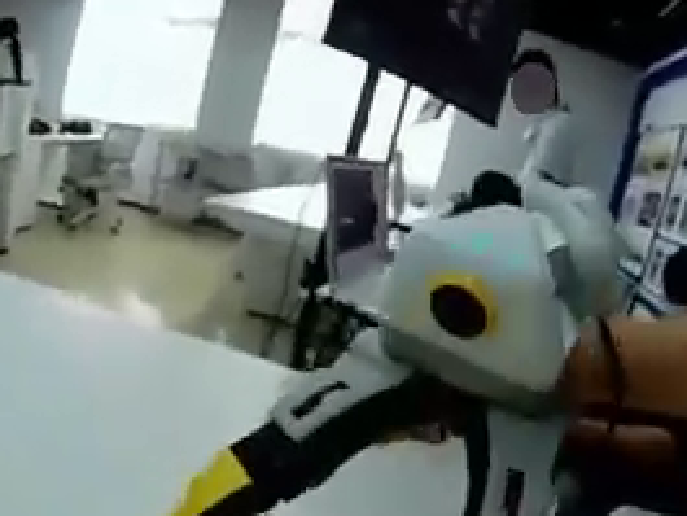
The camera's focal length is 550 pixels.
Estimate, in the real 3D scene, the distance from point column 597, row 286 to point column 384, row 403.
approximately 9.7 centimetres
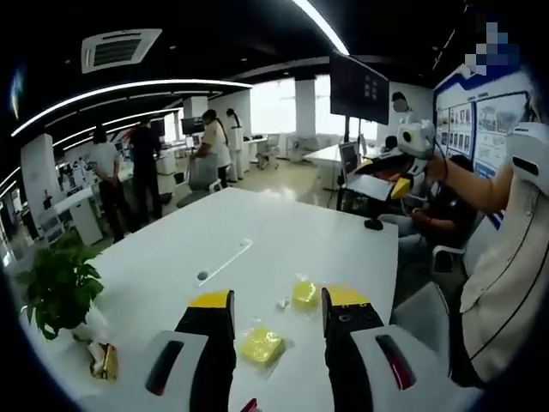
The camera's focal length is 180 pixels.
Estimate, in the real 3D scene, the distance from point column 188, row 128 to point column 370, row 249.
approximately 368.8 centimetres
